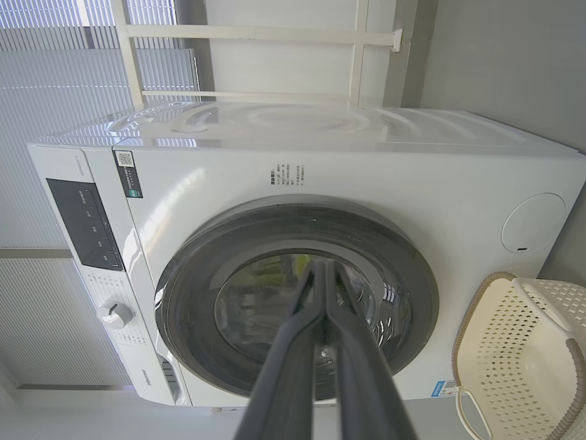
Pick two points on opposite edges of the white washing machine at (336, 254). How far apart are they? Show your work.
True size ≈ 74.6 cm
Edges: (73, 254), (547, 254)
Size in the image = 547 − 73 = 474 px
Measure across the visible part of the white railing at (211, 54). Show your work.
True size ≈ 74.1 cm
Edges: (122, 54), (363, 54)
Size in the image = 363 − 122 = 241 px
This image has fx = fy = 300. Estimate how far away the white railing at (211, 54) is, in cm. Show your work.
Depth = focal length × true size / size in the image = 300 × 74.1 / 241 = 92.2 cm
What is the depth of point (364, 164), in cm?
38.9
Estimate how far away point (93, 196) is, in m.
0.402
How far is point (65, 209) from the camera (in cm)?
41.5
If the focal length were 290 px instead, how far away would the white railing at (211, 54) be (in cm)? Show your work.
Depth = focal length × true size / size in the image = 290 × 74.1 / 241 = 89.2 cm
